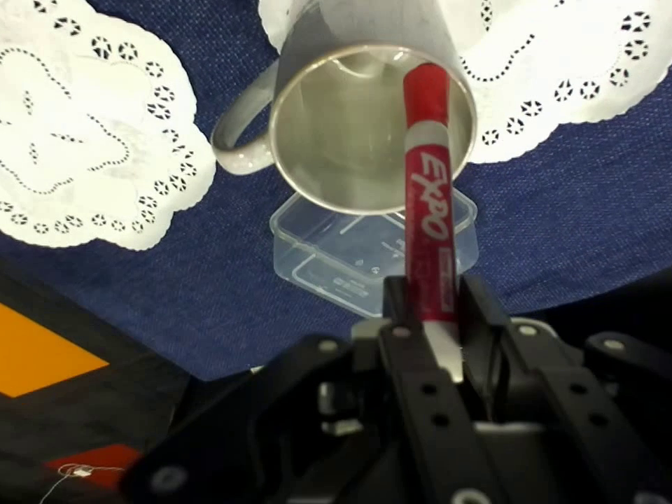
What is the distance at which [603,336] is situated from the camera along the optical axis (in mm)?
122

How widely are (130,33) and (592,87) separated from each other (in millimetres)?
279

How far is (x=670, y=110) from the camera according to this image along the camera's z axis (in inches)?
13.36

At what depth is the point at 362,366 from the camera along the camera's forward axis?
0.398 ft

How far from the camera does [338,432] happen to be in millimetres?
122

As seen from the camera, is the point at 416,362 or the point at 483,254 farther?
the point at 483,254

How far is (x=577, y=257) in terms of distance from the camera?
45.5 cm

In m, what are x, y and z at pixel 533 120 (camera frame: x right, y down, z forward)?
(0.129, -0.086, 0.335)

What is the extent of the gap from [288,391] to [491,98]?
278 millimetres

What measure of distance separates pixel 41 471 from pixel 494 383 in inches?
138.73

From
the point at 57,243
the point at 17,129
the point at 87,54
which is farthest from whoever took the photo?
the point at 57,243

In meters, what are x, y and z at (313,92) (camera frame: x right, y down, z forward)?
(-0.010, -0.072, 0.232)

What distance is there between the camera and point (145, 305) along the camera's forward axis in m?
0.512

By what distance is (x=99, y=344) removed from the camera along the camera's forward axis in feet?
6.261

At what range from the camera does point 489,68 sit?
0.312 m

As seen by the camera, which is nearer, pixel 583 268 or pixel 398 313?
pixel 398 313

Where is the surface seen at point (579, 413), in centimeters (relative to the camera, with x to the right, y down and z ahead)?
(4.3, 2.9, 9.0)

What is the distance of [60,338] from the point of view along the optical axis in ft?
6.179

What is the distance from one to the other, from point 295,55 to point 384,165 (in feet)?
0.220

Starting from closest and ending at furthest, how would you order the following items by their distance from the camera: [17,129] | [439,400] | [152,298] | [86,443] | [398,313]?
[439,400] → [398,313] → [17,129] → [152,298] → [86,443]

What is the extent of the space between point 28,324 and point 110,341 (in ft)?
0.911

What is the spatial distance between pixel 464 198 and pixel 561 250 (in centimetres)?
11.9

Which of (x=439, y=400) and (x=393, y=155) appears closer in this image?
(x=439, y=400)
